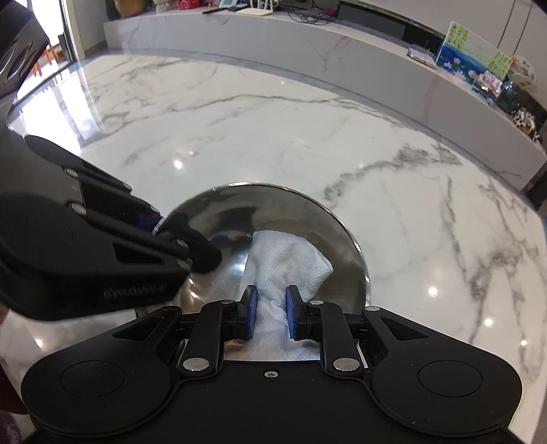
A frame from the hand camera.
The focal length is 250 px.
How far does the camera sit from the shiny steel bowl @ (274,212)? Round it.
around 17cm
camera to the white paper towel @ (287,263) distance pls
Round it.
around 15cm
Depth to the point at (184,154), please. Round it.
around 27cm
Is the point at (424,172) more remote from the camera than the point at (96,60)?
no
